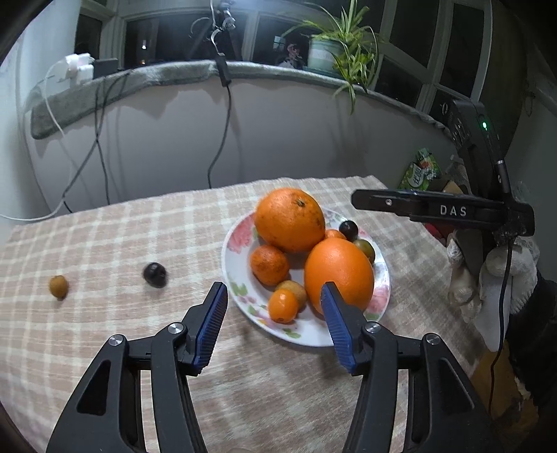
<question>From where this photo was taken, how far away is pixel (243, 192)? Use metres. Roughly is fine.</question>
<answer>0.33 m</answer>
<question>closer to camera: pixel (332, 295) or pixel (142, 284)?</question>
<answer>pixel (332, 295)</answer>
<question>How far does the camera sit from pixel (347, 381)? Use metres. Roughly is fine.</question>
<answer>0.15 m</answer>
